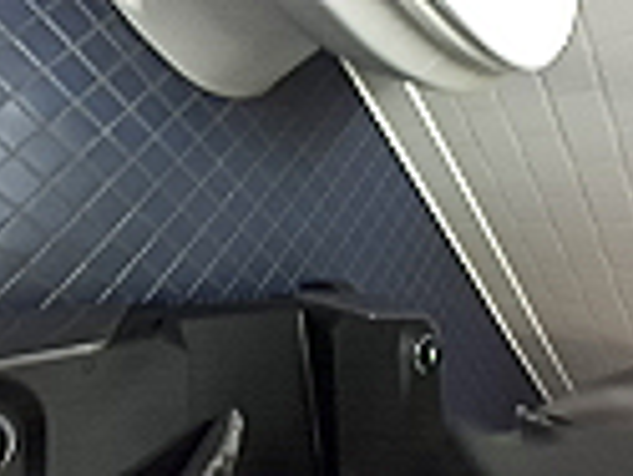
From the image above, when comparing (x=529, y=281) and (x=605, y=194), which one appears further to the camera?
(x=529, y=281)

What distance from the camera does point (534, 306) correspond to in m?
1.02

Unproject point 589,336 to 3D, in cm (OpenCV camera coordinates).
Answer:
(59.3, 21.5, 100.0)

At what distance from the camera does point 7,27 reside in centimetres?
52.0

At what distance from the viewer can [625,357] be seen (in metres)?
0.99

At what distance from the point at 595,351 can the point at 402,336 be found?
2.098 feet

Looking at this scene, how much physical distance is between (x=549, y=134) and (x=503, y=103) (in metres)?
0.08

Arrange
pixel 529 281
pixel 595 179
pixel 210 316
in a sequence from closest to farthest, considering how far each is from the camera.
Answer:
pixel 210 316
pixel 595 179
pixel 529 281

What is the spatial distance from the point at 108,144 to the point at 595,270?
83.6 centimetres

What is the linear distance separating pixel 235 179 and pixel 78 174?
229mm

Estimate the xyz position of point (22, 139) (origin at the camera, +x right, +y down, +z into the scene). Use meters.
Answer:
(-0.352, -0.119, 0.530)

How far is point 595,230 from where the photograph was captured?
763 mm

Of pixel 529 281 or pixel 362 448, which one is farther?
pixel 529 281

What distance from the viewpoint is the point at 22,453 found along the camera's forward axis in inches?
13.15

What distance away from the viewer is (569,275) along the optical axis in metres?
0.88

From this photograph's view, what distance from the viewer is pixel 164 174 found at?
2.098 feet

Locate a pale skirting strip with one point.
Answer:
(463, 220)

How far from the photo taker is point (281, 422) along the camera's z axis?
543 millimetres
